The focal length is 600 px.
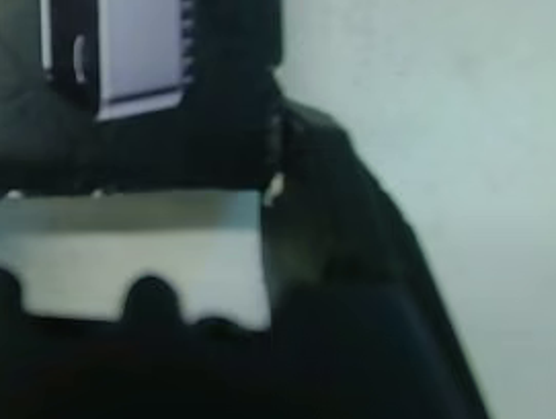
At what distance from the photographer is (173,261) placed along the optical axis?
0.371 ft

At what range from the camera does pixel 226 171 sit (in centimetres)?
9.5

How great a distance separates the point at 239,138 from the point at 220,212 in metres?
0.025

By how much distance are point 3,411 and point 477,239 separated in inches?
4.31

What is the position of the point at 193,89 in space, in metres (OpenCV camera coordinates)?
(-0.012, -0.018, 0.092)

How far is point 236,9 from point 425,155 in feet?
0.182

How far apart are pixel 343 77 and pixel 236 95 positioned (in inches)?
1.47

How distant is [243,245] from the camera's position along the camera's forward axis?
0.387 feet

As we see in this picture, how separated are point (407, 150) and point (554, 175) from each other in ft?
0.108

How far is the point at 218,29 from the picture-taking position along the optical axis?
0.303 feet

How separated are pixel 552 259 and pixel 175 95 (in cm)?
9.0

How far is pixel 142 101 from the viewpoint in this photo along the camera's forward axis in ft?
0.296

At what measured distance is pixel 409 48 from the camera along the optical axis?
13.1cm

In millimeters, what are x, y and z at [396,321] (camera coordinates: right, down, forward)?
(10, 10, 63)

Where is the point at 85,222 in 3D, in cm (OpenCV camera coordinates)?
(-3.4, 0.3, 10.7)

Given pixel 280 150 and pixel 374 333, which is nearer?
pixel 374 333

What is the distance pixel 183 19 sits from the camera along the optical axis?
9.1cm

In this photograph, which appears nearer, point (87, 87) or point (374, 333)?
point (374, 333)

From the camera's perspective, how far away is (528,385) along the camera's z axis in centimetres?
14.1

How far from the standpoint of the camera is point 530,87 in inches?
5.60
